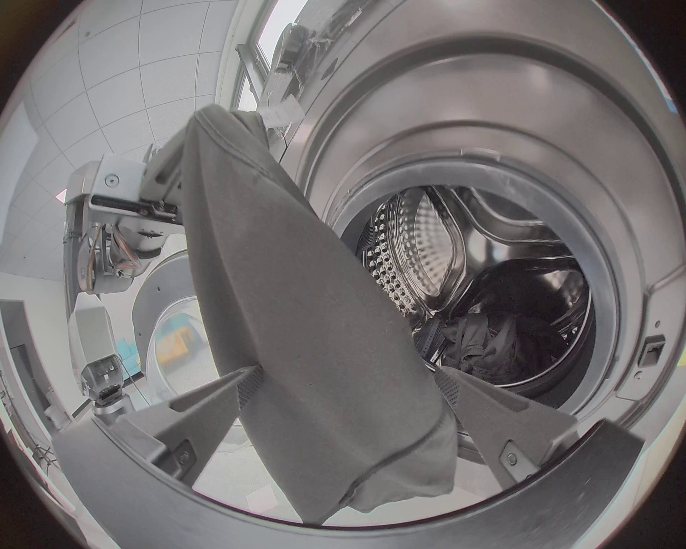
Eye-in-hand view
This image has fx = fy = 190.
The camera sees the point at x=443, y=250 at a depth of 0.41 m.
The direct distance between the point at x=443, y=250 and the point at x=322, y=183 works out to 0.34 m.
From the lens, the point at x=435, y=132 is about 0.09 m away.
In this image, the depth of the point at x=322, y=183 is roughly 0.19 m.
